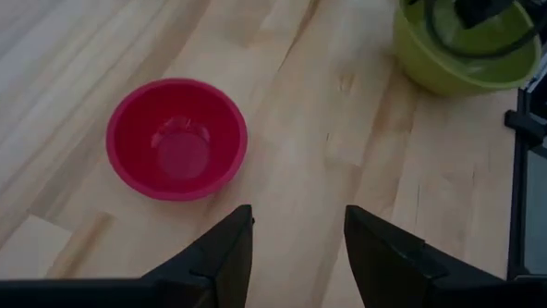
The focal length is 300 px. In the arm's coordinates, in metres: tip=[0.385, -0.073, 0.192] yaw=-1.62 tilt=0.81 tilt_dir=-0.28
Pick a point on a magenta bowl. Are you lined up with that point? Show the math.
Magenta bowl: pixel (177, 138)
Spot straight below the gripper: (239, 273)
Gap right in the image ≈ -0.071 m
Gap up in the image ≈ 0.124 m
Image right, in the arm's axes = (cos(yaw), sin(yaw)) = (cos(-1.62), sin(-1.62)) = (-0.049, -0.999)
Image up, in the arm's axes = (-sin(yaw), cos(yaw)) = (0.999, -0.049)
Move = gap right * image right + gap up * image up = -0.071 * (-0.049, -0.999) + 0.124 * (0.999, -0.049) = (0.127, 0.065) m
New position = tip + move = (0.385, -0.073) + (0.127, 0.065) = (0.512, -0.008) m
Distance to move = sqrt(0.127^2 + 0.065^2) = 0.143 m
Lined up (within 0.02 m)? 0.143 >= 0.02, so no
